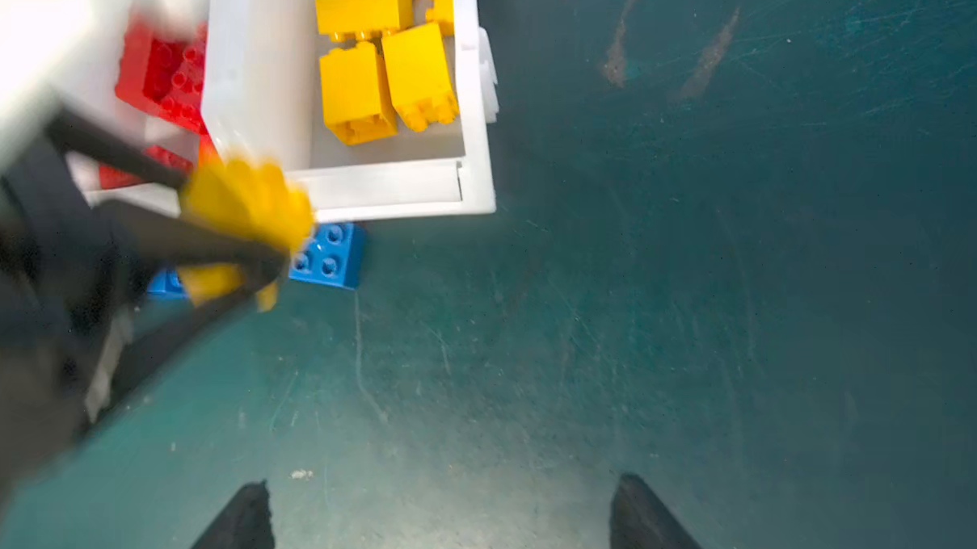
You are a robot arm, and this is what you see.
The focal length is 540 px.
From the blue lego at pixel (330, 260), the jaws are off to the right as seen in the photo.
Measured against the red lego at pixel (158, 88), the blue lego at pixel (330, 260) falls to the right in the image.
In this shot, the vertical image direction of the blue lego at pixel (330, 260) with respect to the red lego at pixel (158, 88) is down.
